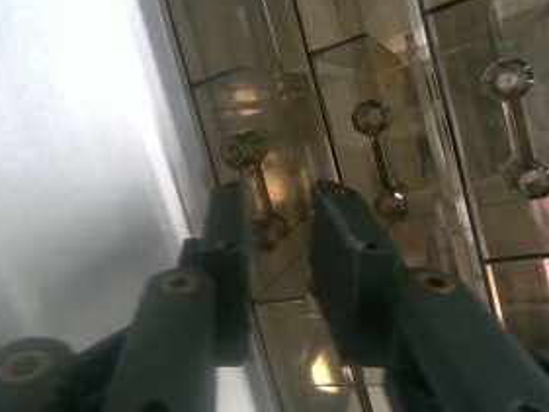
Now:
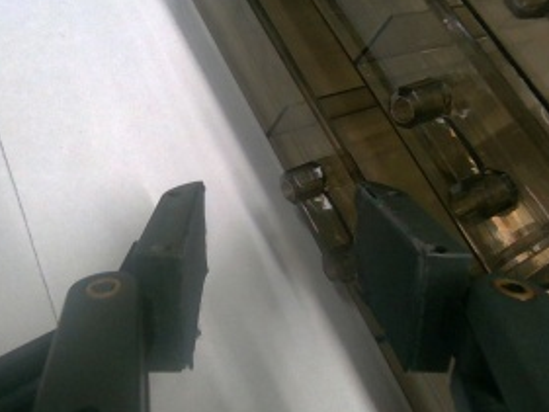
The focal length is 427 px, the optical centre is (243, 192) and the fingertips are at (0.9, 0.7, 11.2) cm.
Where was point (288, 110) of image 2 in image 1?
[237, 71]
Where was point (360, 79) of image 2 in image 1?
[309, 68]
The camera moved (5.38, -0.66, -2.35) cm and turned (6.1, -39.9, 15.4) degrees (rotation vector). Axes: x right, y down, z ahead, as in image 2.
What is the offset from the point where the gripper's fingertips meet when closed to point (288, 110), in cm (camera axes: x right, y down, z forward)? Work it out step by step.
Match in image 1: (237, 71)
Lens distortion: small
Without the rotation = (237, 71) rotated by (-6.1, 39.9, -15.4) degrees = (541, 57)
Shift in x = 541 − 288 = 253 px
Pixels from centre = 541 − 243 = 298 px
Depth = (focal length × move right − pixels from centre × move ahead) / shift = (427 × 5.38 − 298 × (-2.35)) / 253 = (2297.26 − (-700.3)) / 253 = 2997.56 / 253 = 11.8 cm
Right of the camera = (x − centre x) × depth / focal length = (288 − 243) × 11.8 / 427 = 1.2 cm
Down from the camera = (y − centre y) × depth / focal length = (110 − 192) × 11.8 / 427 = -2.3 cm
From the fingertips = (right, down, depth) − fingertips = (1.2, -2.3, 11.8) − (0.9, 0.7, 11.2) = (0.3, -3.0, 0.6) cm
Between the fingers? no
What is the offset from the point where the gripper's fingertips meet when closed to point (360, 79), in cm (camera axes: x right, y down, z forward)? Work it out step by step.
Match in image 1: (309, 68)
Lens distortion: small
Without the rotation = (309, 68) rotated by (-6.1, 39.9, -15.4) degrees = (656, 6)
Shift in x = 656 − 360 = 296 px
Pixels from centre = 656 − 243 = 413 px
Depth = (focal length × move right − pixels from centre × move ahead) / shift = (427 × 5.38 − 413 × (-2.35)) / 296 = (2297.26 − (-970.55)) / 296 = 3267.81 / 296 = 11.0 cm
Right of the camera = (x − centre x) × depth / focal length = (360 − 243) × 11.0 / 427 = 3.0 cm
Down from the camera = (y − centre y) × depth / focal length = (79 − 192) × 11.0 / 427 = -2.9 cm
From the fingertips = (right, down, depth) − fingertips = (3.0, -2.9, 11.0) − (0.9, 0.7, 11.2) = (2.1, -3.6, -0.2) cm
Between the fingers? no
